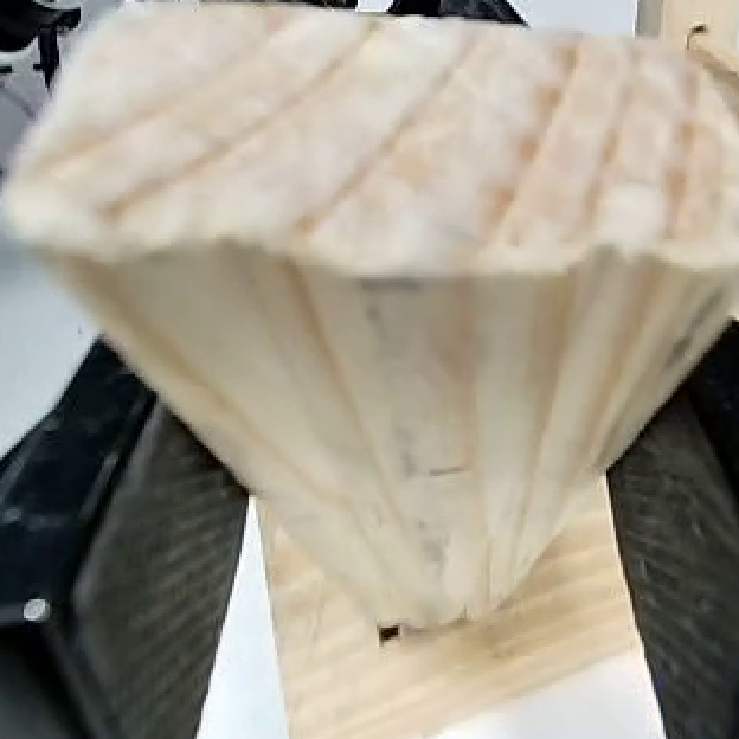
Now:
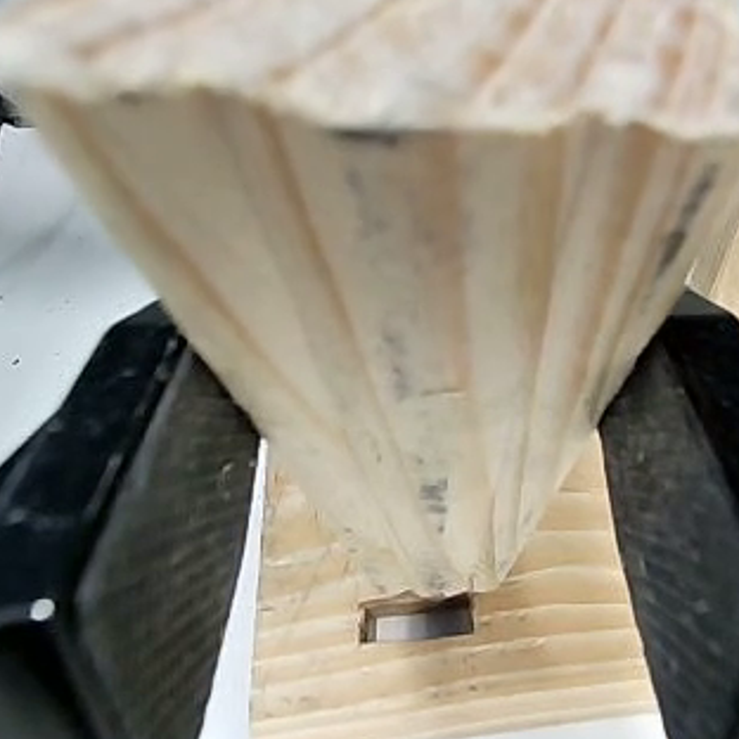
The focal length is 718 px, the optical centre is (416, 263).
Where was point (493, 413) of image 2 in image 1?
on the gripper
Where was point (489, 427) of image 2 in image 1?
on the gripper
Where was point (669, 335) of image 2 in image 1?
on the gripper
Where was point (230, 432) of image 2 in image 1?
on the gripper
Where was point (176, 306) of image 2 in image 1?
on the gripper
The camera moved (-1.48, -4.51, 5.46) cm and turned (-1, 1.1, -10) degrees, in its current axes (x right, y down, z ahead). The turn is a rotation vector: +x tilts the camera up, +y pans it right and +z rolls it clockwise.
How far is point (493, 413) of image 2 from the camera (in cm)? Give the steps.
Same point in image 1: it moves with the camera, so can't triangulate
Depth ≈ 7.2 cm
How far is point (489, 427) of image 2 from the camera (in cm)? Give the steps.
Same point in image 1: it moves with the camera, so can't triangulate
Depth ≈ 7.4 cm
